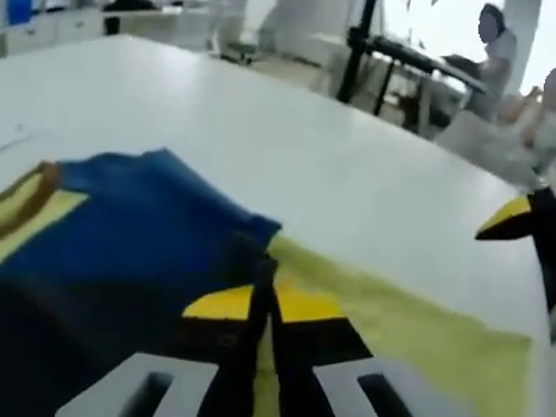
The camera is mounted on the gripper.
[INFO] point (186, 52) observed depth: 641 millimetres
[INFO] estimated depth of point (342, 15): 3544 millimetres
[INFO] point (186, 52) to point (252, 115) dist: 421 millimetres
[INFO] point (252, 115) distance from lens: 388 millimetres
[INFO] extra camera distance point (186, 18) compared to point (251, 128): 1534 millimetres
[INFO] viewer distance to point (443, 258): 231 millimetres
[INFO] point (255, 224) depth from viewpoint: 206 millimetres
